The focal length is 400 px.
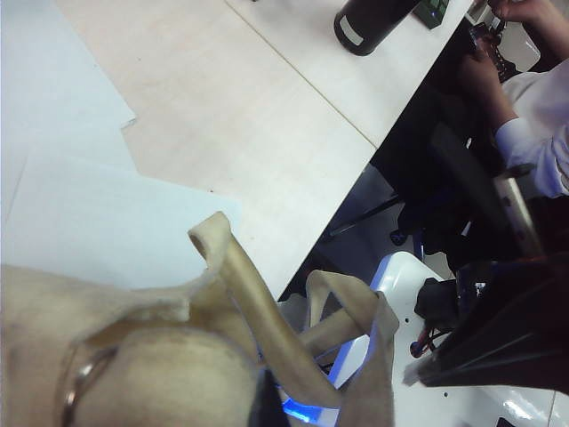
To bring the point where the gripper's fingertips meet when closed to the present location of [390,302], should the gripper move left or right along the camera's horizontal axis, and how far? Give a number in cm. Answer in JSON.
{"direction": "right", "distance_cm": 13.7}

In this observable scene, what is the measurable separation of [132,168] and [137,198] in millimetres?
33

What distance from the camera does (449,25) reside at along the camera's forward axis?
71.6 cm

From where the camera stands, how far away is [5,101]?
15.19 inches

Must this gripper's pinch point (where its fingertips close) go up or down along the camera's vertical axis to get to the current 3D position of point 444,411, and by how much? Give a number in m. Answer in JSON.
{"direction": "down", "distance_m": 0.212}

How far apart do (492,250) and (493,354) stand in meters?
0.805

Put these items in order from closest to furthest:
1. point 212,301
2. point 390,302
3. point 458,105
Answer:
1. point 212,301
2. point 390,302
3. point 458,105

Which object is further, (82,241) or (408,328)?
(408,328)

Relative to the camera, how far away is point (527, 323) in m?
0.203

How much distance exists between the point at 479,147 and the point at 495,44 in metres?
0.320

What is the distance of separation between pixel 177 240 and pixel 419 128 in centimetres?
69.4

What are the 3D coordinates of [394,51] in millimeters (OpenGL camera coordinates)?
(161, 257, -638)

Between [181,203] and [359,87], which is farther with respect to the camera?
[359,87]

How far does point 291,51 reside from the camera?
0.549 m

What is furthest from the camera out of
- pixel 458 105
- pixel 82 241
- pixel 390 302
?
pixel 458 105

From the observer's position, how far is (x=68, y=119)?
0.406 metres

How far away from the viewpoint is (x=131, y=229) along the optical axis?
40.5 cm

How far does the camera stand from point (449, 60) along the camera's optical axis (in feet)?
3.331

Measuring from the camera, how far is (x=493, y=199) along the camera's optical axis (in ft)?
2.866

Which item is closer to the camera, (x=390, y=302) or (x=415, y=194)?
(x=390, y=302)

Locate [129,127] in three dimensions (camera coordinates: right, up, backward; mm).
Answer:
(-173, 92, -430)

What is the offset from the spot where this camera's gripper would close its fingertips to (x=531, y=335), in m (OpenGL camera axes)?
(0.130, -0.023, -0.110)

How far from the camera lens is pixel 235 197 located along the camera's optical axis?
0.463 metres

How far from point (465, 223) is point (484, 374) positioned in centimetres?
84.9

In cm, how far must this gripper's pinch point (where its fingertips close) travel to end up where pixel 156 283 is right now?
33.5

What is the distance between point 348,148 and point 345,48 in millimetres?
158

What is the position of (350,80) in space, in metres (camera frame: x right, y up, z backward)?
(0.085, 0.193, -0.583)
